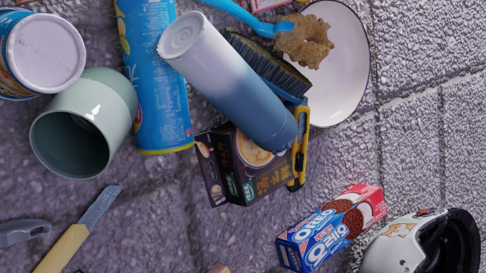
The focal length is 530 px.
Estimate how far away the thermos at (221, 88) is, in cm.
62.3
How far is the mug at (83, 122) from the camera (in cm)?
55.4
